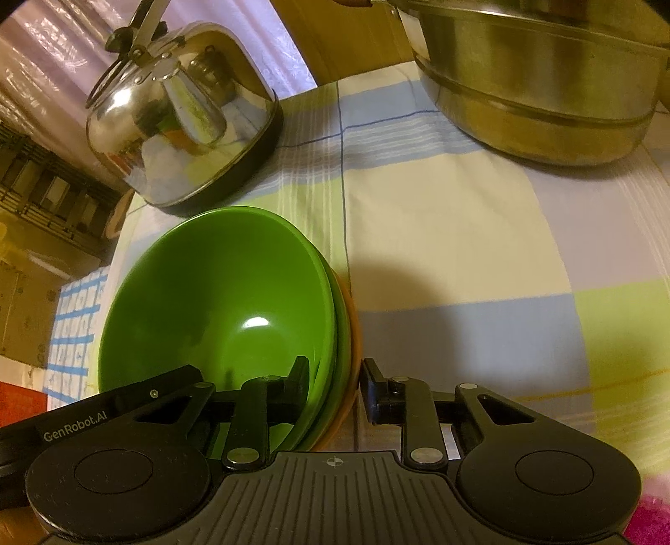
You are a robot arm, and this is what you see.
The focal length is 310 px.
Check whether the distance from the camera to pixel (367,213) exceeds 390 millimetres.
No.
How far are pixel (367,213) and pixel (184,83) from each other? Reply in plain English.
~190 millimetres
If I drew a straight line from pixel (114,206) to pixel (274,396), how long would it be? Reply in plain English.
About 2270 millimetres apart.
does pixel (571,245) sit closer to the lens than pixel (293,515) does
No.
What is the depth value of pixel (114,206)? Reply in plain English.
1718 millimetres or so.
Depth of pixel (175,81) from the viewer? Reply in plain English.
Roughly 170 millimetres.
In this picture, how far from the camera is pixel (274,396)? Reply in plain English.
I'd say 93 millimetres.
